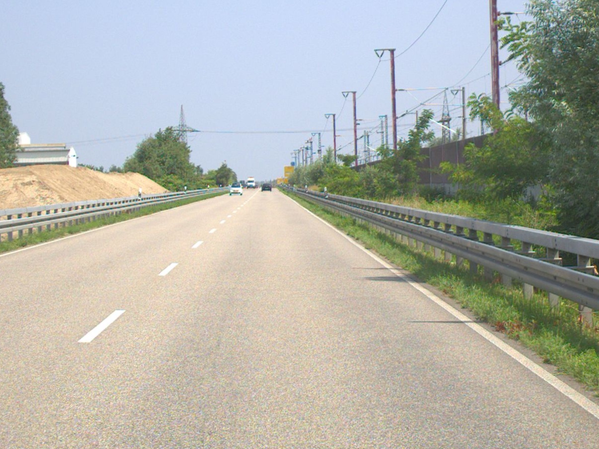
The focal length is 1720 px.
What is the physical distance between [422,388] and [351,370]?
4.17 feet

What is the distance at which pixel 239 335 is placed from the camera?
16.6 metres

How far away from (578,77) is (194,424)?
15.7m

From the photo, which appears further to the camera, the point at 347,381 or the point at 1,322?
the point at 1,322

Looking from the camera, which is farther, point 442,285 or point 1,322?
point 442,285

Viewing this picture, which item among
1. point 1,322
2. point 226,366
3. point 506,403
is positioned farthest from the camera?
point 1,322

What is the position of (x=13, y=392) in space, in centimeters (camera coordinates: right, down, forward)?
(-203, 118, 1221)

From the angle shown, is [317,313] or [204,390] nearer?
[204,390]

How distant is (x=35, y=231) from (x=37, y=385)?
2980cm

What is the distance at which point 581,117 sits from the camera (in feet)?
80.1

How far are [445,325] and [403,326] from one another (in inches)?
18.7

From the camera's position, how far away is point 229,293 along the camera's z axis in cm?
2246

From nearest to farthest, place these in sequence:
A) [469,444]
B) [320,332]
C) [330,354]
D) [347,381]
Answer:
[469,444] → [347,381] → [330,354] → [320,332]

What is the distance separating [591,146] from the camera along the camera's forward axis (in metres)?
24.4

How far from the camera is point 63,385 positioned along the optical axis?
1262 centimetres

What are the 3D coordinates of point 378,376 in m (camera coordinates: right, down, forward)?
(0.61, 1.16, 13.27)

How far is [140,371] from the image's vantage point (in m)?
13.5

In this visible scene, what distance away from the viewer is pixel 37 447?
31.8 feet

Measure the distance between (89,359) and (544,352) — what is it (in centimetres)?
394

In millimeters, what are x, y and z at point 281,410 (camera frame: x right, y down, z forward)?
(-119, 1216, 11351)

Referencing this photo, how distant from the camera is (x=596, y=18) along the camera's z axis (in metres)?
25.0

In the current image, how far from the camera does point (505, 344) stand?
51.3 feet

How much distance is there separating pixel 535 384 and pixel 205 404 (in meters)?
2.66
